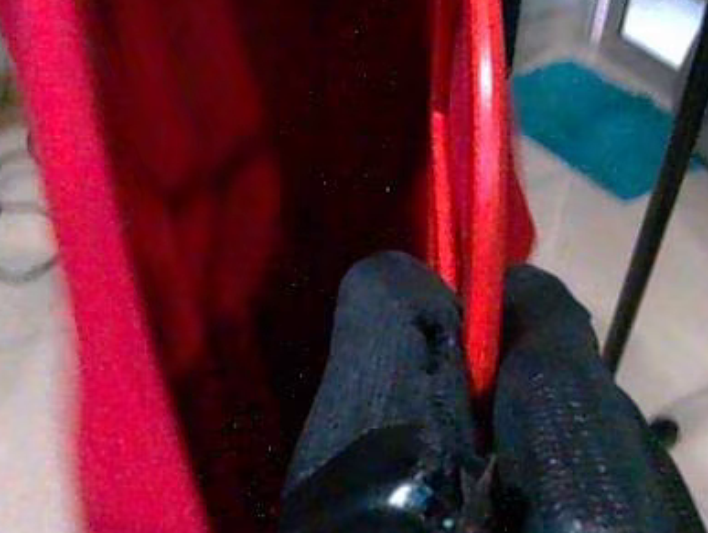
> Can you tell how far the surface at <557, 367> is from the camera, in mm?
69 millimeters
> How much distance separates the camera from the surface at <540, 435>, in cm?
6 centimeters
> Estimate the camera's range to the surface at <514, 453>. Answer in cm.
6 centimeters
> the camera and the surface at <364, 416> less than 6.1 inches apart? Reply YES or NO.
YES
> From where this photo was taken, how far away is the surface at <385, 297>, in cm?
8 centimeters
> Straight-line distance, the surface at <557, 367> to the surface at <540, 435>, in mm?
9 millimeters
